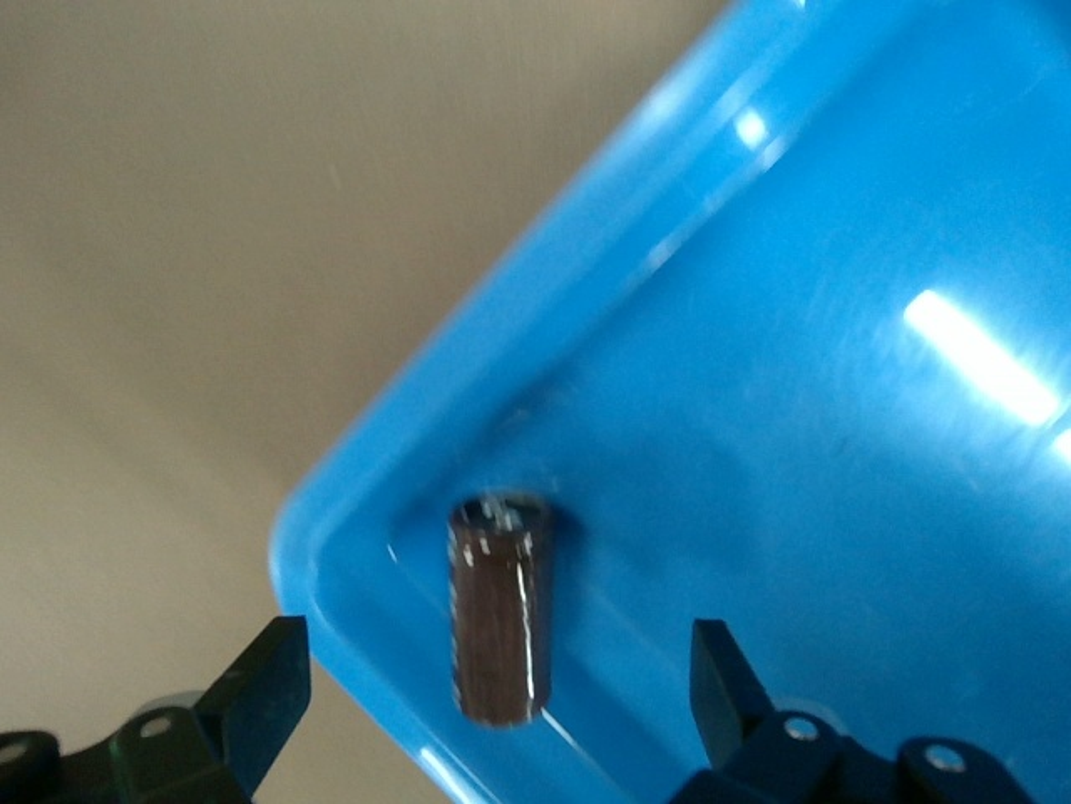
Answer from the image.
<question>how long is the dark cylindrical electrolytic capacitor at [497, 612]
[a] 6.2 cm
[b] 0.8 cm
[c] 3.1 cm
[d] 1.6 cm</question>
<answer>[a] 6.2 cm</answer>
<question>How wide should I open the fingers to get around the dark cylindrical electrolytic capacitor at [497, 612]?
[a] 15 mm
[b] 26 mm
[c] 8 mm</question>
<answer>[b] 26 mm</answer>
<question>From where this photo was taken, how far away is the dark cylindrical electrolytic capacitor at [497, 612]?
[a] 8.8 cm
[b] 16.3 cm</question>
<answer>[b] 16.3 cm</answer>
